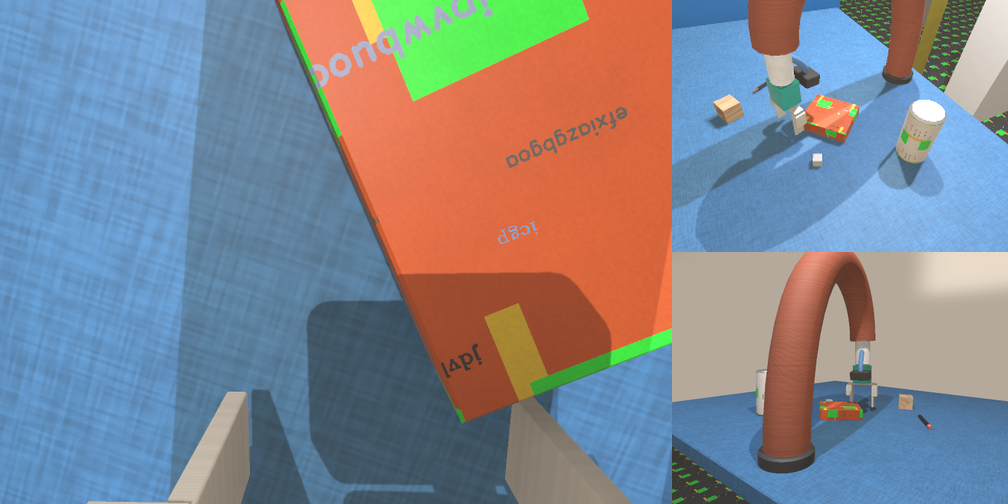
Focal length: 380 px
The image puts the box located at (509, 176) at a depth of 0.069 m.
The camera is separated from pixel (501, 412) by 0.102 m.
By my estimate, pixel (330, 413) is 0.105 m from the camera.
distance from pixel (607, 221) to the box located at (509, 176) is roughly 0.020 m
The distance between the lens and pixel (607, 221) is 0.069 m.
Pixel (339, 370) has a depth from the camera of 0.103 m.
